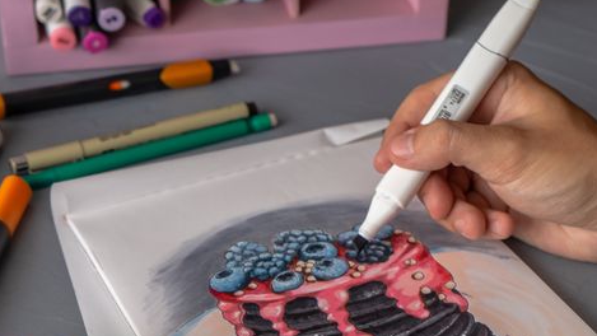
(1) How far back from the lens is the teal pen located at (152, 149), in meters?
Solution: About 0.83 m.
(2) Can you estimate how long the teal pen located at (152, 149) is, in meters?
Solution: About 0.14 m.
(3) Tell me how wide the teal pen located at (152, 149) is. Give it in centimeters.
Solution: About 1 cm.
